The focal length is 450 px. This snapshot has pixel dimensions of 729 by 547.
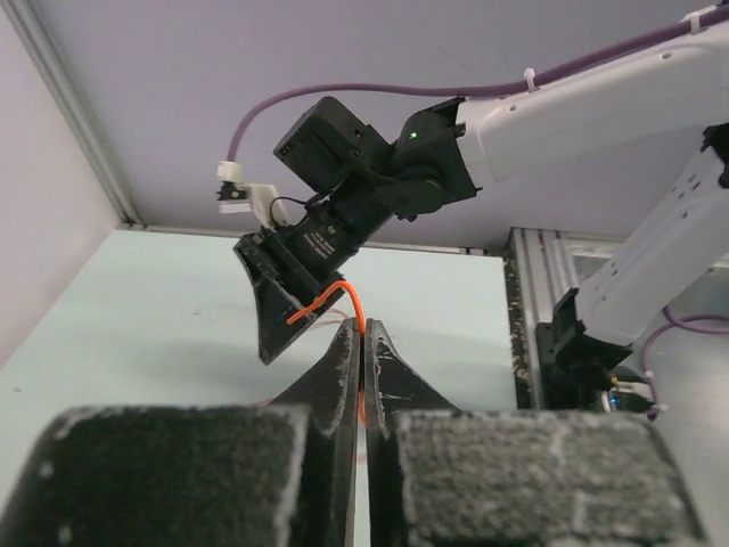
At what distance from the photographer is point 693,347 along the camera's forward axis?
2.000ft

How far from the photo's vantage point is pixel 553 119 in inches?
11.77

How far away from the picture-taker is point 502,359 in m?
0.608

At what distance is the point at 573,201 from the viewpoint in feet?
2.385

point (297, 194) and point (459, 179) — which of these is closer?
point (459, 179)

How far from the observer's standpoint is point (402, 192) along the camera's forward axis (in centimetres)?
35.0

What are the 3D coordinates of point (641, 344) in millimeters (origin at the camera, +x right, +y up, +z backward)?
(381, -94, -614)

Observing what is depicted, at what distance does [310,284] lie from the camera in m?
0.408

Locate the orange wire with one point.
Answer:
(357,305)

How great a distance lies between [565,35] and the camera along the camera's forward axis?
554 millimetres

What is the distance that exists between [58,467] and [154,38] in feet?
2.448

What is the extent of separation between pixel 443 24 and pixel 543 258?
388mm

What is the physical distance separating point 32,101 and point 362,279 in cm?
55.6

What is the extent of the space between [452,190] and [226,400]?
0.406 m

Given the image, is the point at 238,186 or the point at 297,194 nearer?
the point at 238,186

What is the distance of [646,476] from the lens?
0.031 m

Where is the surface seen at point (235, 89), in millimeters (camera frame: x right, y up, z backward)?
(-200, 282, -665)

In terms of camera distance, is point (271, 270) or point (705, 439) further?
point (705, 439)
